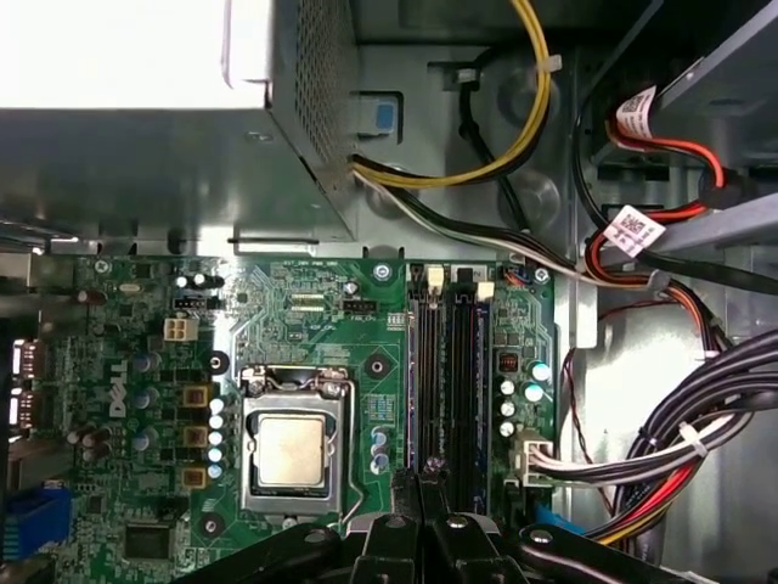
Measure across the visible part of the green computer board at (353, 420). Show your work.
Actual size ≈ 24.2 cm
Edges: (27, 420), (554, 420)
Apparent size = 554 − 27 = 527 px
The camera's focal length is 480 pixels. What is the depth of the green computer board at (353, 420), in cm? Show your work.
Depth = focal length × actual size ÷ apparent size = 480 × 24.2 ÷ 527 = 22.0 cm
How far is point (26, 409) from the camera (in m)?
0.22
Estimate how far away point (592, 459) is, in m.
0.23
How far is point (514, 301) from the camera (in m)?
0.22
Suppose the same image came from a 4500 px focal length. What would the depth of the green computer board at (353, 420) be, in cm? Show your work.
Depth = focal length × actual size ÷ apparent size = 4500 × 24.2 ÷ 527 = 206.6 cm
